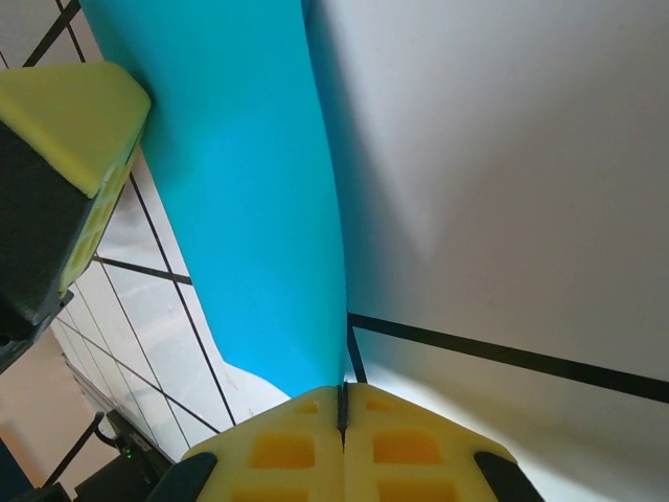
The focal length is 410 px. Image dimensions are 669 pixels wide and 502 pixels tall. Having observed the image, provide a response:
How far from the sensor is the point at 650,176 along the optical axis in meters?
0.05

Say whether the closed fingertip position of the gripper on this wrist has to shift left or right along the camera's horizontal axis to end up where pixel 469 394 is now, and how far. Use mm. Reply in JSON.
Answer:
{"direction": "right", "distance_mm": 27}

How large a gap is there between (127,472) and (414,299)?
434mm

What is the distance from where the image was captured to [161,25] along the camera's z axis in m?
0.10

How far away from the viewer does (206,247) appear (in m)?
0.14

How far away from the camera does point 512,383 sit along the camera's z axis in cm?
7.9

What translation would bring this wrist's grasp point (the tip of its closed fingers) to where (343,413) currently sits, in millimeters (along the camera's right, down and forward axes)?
(0, -6, -18)

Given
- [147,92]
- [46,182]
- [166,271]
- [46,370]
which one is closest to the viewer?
[46,182]

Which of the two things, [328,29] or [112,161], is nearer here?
[328,29]

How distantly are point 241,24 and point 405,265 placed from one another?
60 millimetres

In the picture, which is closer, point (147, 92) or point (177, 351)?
point (147, 92)

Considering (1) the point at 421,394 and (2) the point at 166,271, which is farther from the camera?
(2) the point at 166,271

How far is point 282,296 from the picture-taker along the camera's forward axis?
11.7 centimetres

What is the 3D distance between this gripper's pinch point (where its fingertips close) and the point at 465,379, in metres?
0.03

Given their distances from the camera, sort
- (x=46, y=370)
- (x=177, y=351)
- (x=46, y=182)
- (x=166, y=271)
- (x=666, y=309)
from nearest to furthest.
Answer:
(x=666, y=309) → (x=46, y=182) → (x=166, y=271) → (x=177, y=351) → (x=46, y=370)

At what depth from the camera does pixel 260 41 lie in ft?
0.27

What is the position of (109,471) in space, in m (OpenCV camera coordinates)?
(-0.222, 0.213, 0.404)

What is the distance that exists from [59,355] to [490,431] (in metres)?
0.70

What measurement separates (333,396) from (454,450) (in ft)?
0.09

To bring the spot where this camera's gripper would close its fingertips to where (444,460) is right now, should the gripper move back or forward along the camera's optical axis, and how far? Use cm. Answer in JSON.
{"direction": "back", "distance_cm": 3.1}

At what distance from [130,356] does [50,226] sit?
23.2cm

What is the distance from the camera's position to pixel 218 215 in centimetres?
12.3

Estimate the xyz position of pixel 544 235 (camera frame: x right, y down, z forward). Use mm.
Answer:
(32, -3, 63)

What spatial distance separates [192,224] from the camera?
5.43 inches

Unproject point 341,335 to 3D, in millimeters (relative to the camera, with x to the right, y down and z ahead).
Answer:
(2, 20, 104)

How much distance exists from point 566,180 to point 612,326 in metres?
0.02

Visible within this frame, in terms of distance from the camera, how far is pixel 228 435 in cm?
6.9
